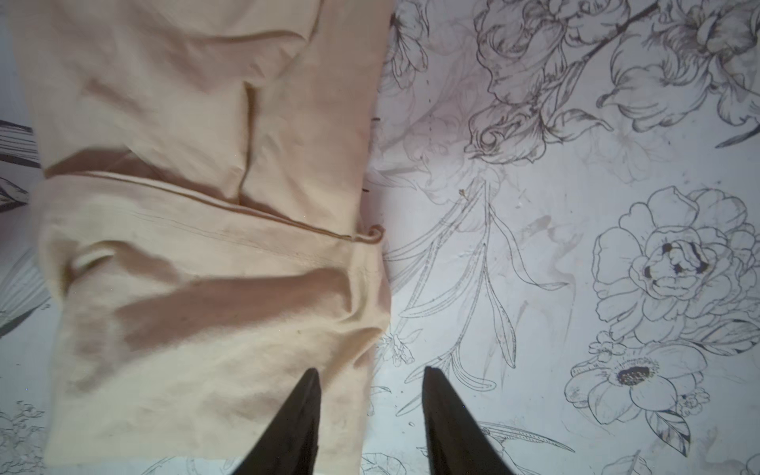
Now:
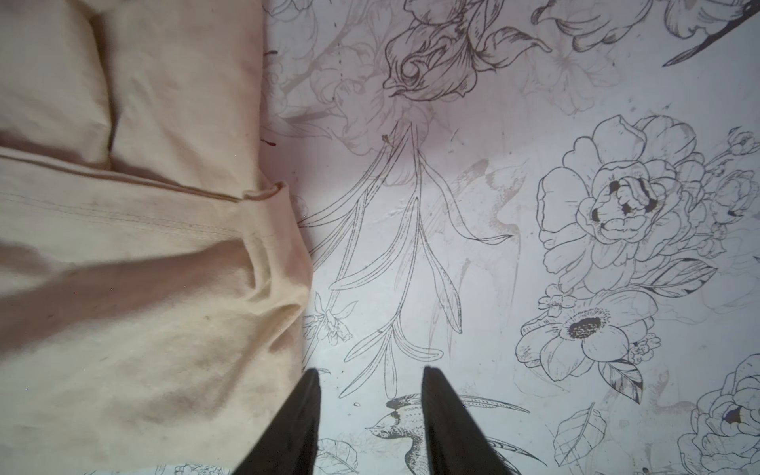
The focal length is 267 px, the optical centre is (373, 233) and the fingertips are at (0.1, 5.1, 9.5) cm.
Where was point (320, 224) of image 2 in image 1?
[398, 259]
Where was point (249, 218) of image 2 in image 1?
[358, 256]
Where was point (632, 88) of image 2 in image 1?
[686, 164]
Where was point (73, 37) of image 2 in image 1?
[236, 106]
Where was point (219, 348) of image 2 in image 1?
[306, 359]
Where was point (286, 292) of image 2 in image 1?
[373, 318]
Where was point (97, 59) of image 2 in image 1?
[246, 121]
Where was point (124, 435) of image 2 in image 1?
[217, 426]
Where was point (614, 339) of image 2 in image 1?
[662, 389]
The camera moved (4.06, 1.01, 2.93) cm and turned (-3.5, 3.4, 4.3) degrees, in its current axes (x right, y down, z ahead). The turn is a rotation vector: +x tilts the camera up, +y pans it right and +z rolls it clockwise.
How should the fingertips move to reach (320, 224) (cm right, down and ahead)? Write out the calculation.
Match in image 1: (398, 259)
Lens distortion: small
With the camera's turn undone = (398, 259) rotated by (3.5, -3.4, -4.3) degrees = (383, 241)
Disparity in x = 383 − 320 = 63 px
Pixels from centre = 383 − 373 = 10 px
Depth = (focal length × move right − pixels from centre × move ahead) / disparity = (267 × 4.06 − 10 × 2.93) / 63 = (1084.02 − 29.3) / 63 = 1054.72 / 63 = 16.7 cm
Right of the camera = (x − centre x) × depth / focal length = (320 − 373) × 16.7 / 267 = -3.3 cm
Down from the camera = (y − centre y) × depth / focal length = (224 − 233) × 16.7 / 267 = -0.6 cm
From the fingertips = (right, down, depth) − fingertips = (-3.3, -0.6, 16.7) − (0.1, 5.1, 9.5) = (-3.4, -5.7, 7.2) cm
Between the fingers? no
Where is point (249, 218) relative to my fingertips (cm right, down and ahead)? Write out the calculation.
Match in image 1: (358, 256)
Lens distortion: small
With the camera's turn undone = (358, 256) rotated by (3.5, -3.4, -4.3) degrees = (343, 241)
Disparity in x = 343 − 249 = 94 px
Pixels from centre = 343 − 373 = -30 px
Depth = (focal length × move right − pixels from centre × move ahead) / disparity = (267 × 4.06 − (-30) × 2.93) / 94 = (1084.02 − (-87.9)) / 94 = 1171.92 / 94 = 12.5 cm
Right of the camera = (x − centre x) × depth / focal length = (249 − 373) × 12.5 / 267 = -5.8 cm
Down from the camera = (y − centre y) × depth / focal length = (218 − 233) × 12.5 / 267 = -0.7 cm
From the fingertips = (right, down, depth) − fingertips = (-5.8, -0.7, 12.5) − (0.1, 5.1, 9.5) = (-5.9, -5.8, 3.0) cm
Between the fingers? no
